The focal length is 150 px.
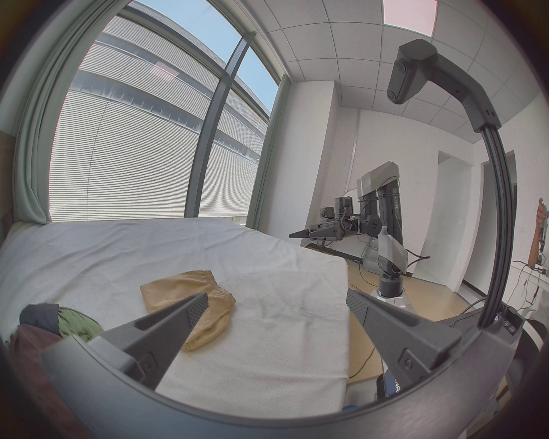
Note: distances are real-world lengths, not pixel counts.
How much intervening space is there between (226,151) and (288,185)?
999 mm

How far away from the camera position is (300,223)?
215.8 cm

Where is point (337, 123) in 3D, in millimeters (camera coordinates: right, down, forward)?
(1246, -1903, 2484)

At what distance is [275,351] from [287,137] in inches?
96.58

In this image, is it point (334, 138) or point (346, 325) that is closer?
point (346, 325)

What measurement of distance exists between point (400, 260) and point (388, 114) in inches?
131.69

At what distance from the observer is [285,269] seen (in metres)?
0.77

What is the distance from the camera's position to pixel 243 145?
73.71 inches

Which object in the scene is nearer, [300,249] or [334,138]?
[300,249]

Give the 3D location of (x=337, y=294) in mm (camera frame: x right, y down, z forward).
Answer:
(298, 352, 621)

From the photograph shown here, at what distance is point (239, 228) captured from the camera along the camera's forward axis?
56.94 inches

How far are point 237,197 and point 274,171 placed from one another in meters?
0.70

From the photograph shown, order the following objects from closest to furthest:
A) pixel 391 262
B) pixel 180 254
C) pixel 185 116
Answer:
1. pixel 391 262
2. pixel 180 254
3. pixel 185 116

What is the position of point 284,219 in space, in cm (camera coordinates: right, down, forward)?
(15.5, -0.8, 223.0)

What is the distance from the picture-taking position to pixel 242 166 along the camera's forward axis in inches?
77.00

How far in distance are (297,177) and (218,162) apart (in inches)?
44.17

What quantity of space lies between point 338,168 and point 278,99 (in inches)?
63.25

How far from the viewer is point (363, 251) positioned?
2394 millimetres

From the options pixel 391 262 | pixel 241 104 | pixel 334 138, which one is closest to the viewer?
pixel 391 262

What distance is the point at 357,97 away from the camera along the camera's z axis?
201.9cm

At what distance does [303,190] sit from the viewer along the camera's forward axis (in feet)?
6.94

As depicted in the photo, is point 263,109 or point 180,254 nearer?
point 180,254

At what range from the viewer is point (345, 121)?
242.4 centimetres
